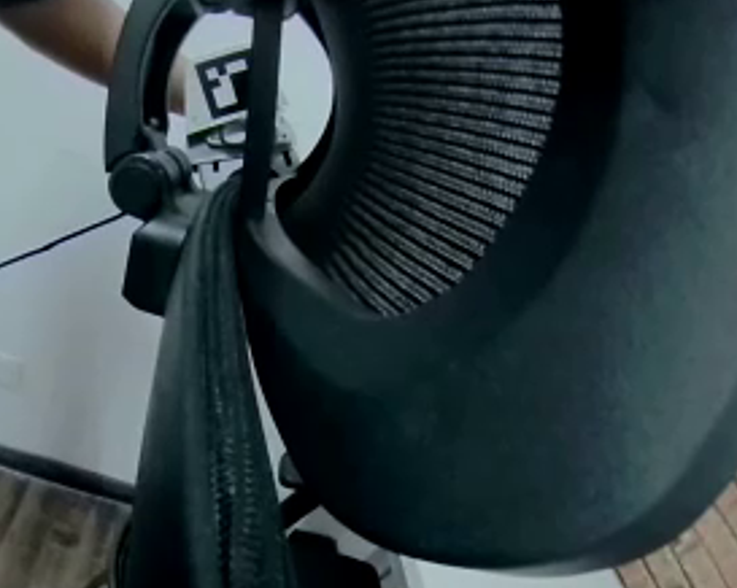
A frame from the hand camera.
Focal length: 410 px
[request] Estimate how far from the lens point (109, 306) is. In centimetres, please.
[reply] 75.4 cm
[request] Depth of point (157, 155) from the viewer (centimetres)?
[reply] 35.9 cm
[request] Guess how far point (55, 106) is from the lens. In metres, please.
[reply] 0.619 m
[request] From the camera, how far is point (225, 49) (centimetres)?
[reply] 33.4 cm
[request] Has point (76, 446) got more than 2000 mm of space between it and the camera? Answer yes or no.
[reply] No
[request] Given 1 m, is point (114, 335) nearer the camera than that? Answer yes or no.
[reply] Yes
